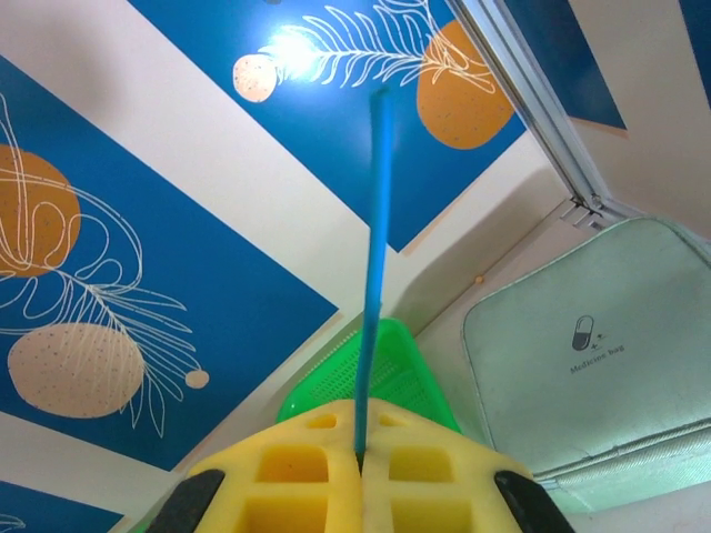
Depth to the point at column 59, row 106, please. 454 millimeters.
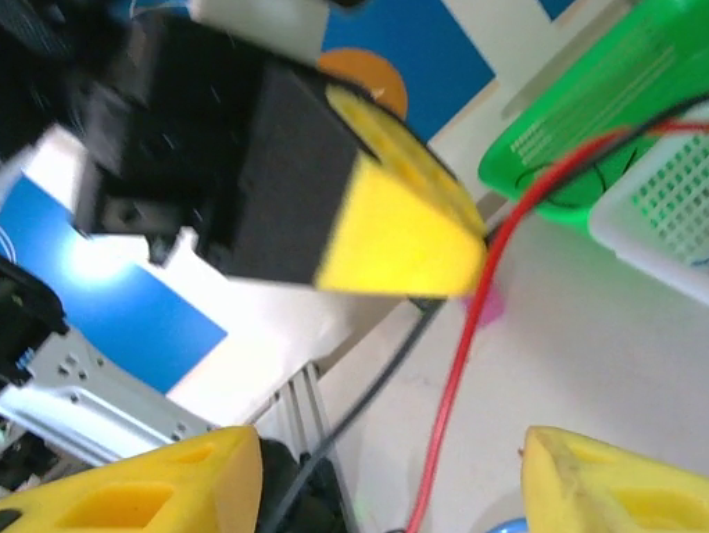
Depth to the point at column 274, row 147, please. 144 millimeters.
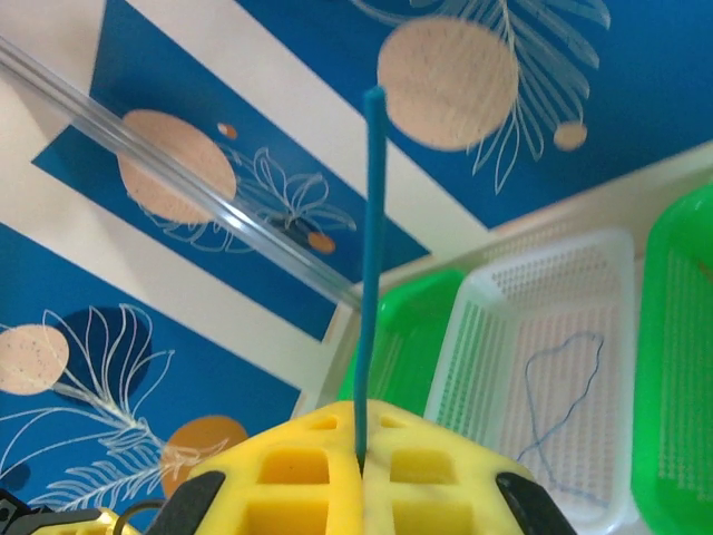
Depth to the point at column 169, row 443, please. 725 millimeters.
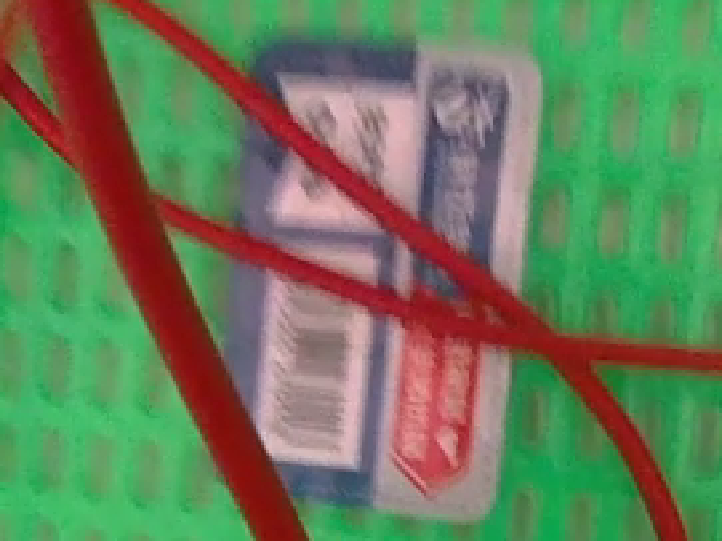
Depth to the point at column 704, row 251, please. 120 millimeters.
